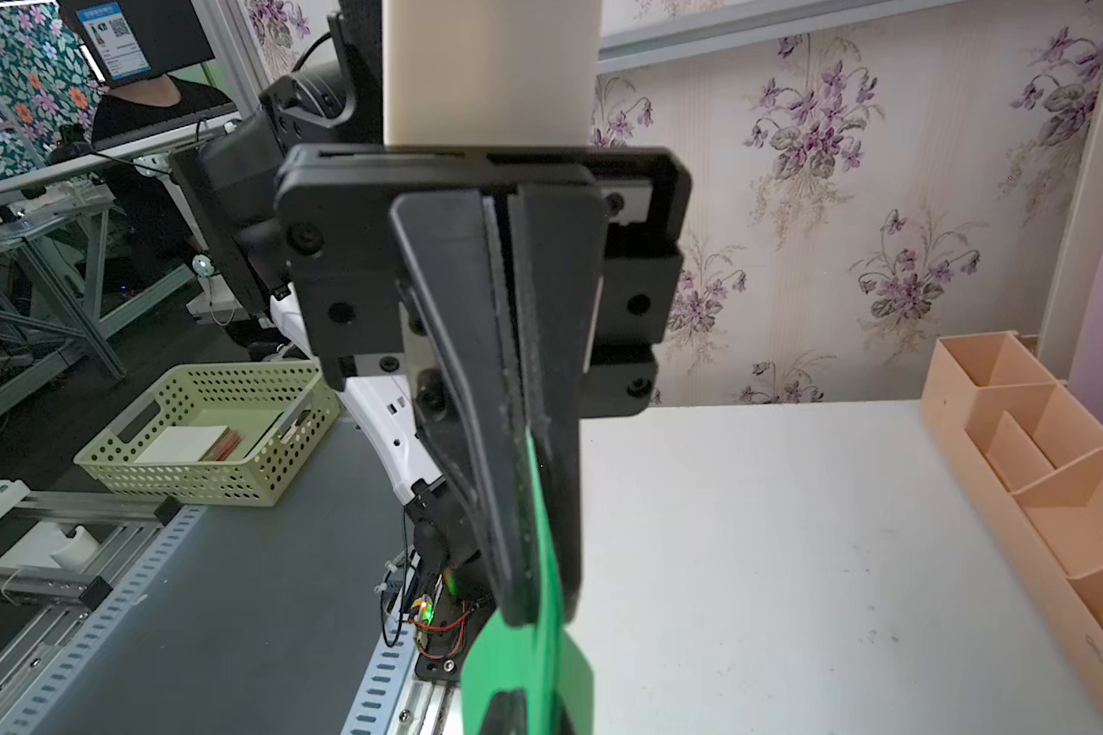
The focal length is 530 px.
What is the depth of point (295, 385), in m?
0.817
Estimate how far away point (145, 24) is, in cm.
64.1
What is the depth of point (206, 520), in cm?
69.8
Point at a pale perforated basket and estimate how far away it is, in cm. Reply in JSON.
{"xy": [244, 471], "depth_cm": 66.4}
